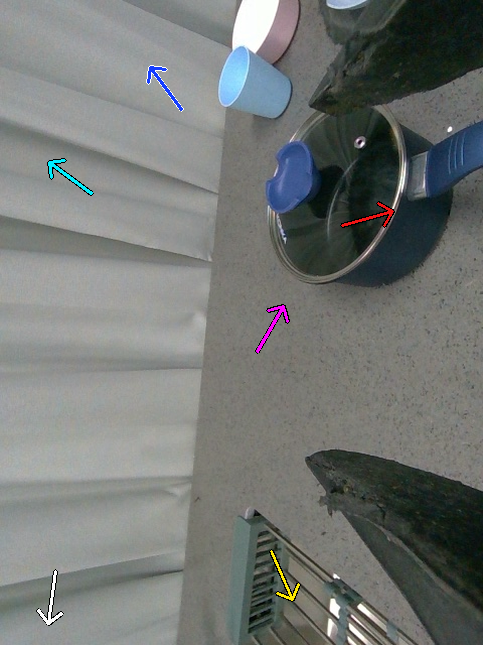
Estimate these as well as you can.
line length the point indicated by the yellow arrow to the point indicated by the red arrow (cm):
58.4
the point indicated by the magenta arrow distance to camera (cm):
55.6
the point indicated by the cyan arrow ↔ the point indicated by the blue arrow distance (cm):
23.1
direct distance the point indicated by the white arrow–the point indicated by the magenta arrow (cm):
61.4
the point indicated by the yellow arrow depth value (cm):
60.3
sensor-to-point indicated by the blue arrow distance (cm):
64.5
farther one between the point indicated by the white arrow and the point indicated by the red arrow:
point indicated by the white arrow
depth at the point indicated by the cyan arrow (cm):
58.7
